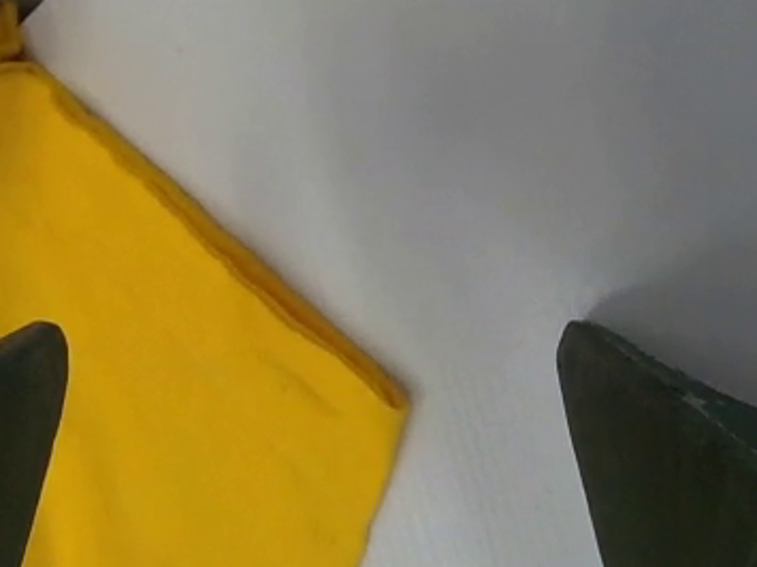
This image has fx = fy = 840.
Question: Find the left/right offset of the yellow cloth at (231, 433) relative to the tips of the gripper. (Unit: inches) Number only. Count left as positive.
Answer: 1.0

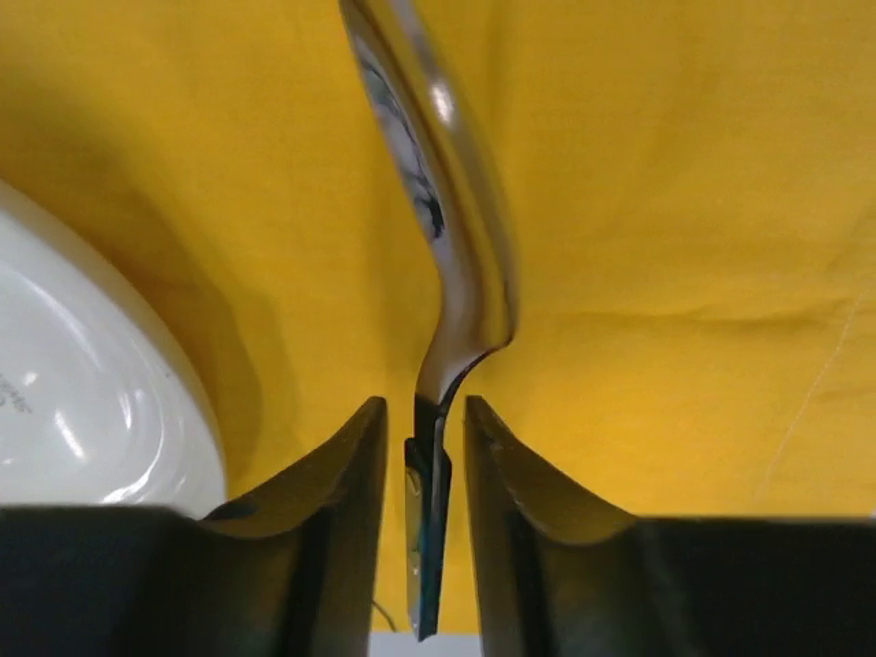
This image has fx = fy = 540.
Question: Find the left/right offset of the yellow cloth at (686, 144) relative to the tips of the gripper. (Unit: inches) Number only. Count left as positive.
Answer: -2.3

